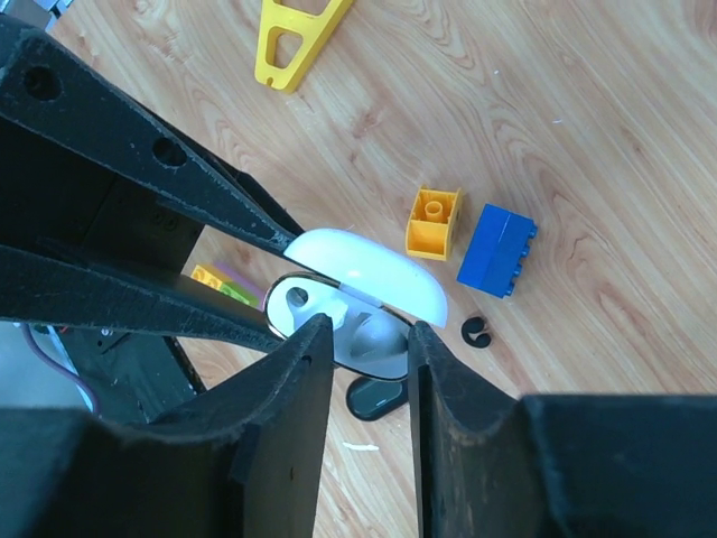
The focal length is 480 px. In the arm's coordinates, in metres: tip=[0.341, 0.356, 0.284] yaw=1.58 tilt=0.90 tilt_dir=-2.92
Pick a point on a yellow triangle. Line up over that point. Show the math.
Yellow triangle: pixel (303, 22)
Spot straight below the gripper: (371, 323)
Error right in the picture ≈ -0.139 m
Error up in the picture ≈ 0.233 m
Picture right, in the arm's axes = (cos(yaw), sin(yaw)) = (cos(1.58), sin(1.58)) = (-0.009, 1.000)
Picture up, in the arm's axes = (-sin(yaw), cos(yaw)) = (-1.000, -0.009)
Move = error right · picture right + error up · picture up = -0.139 · (-0.009, 1.000) + 0.233 · (-1.000, -0.009) = (-0.232, -0.141) m
Target = tip + move = (0.341, 0.356) + (-0.232, -0.141) = (0.109, 0.215) m
Length of the move = √((-0.232)² + (-0.141)²) = 0.271 m
Lined up before the move (within 0.02 m)? 0.271 ≥ 0.02, so no
